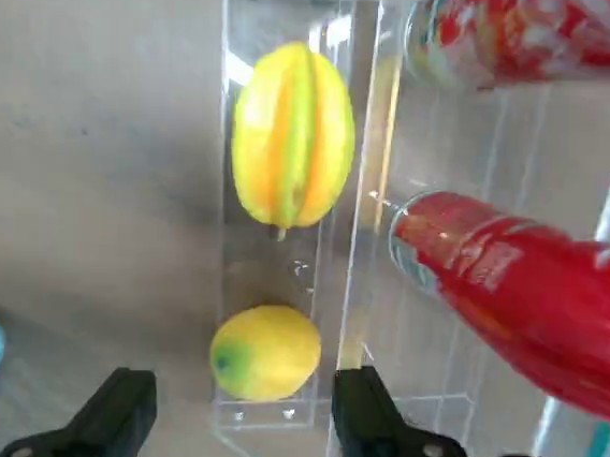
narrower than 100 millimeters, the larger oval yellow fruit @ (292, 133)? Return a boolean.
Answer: True
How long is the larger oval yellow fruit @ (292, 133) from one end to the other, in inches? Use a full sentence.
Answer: Based on the photo, the length of the larger oval yellow fruit @ (292, 133) is estimated at 4.0 inches.
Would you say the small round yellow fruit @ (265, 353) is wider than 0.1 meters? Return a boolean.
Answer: False
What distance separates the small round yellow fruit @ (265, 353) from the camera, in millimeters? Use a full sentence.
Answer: The small round yellow fruit @ (265, 353) appears at a camera distance of 252 millimeters.
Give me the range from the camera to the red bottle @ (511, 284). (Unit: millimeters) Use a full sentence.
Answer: The distance between the lens and the red bottle @ (511, 284) is 136 millimeters.
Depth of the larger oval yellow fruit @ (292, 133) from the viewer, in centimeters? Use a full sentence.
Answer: In camera coordinates, the larger oval yellow fruit @ (292, 133) has a depth of 21.8 centimeters.
